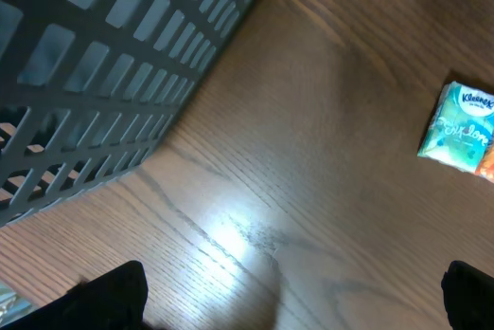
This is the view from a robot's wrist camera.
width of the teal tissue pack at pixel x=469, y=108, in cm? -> approx. 5.4 centimetres
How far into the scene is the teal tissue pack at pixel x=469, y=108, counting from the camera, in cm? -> approx. 28.2 centimetres
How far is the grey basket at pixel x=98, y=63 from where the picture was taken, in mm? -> approx. 152 millimetres
